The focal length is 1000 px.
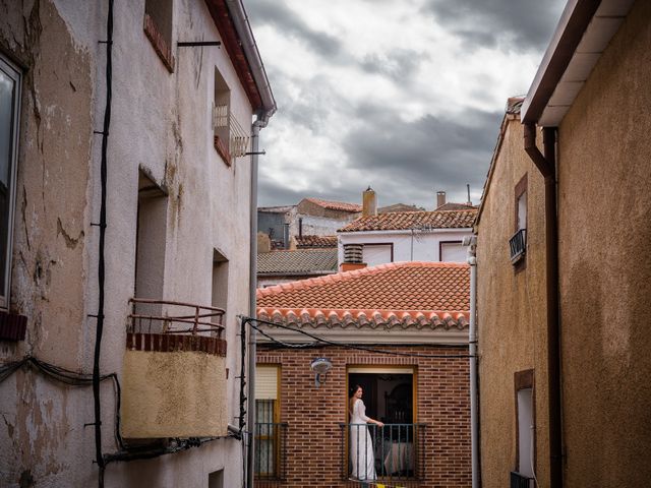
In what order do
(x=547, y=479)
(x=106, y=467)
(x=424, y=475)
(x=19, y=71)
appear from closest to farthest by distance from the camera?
1. (x=19, y=71)
2. (x=106, y=467)
3. (x=547, y=479)
4. (x=424, y=475)

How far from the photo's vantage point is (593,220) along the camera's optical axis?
8.21m

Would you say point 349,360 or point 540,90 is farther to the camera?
point 349,360

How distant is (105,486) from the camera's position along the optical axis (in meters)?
7.88

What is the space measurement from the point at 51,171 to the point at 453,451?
1401cm

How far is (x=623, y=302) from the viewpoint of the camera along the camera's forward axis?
729 centimetres

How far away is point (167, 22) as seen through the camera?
10.2 m

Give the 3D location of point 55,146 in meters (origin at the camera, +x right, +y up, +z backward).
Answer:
(-1.82, 0.66, -6.72)

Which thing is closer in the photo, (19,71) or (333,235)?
(19,71)

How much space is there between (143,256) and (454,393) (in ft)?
36.0

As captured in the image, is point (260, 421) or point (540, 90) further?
point (260, 421)

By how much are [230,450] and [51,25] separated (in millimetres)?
8367

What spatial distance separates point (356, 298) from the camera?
850 inches

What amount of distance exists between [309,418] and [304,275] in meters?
28.5

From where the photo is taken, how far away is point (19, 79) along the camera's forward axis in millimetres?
6176

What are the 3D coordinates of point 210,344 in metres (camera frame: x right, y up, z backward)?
(-1.03, -0.90, -8.91)

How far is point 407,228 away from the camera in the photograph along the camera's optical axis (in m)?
41.8

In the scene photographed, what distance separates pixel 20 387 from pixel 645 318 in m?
4.10

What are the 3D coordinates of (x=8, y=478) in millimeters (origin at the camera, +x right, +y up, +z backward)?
(-1898, -1405, -5969)

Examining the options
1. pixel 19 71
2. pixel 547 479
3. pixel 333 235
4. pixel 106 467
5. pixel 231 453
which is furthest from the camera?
pixel 333 235

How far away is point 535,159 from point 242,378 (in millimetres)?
6239

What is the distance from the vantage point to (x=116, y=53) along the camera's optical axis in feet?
26.6

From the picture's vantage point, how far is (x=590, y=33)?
24.8 feet
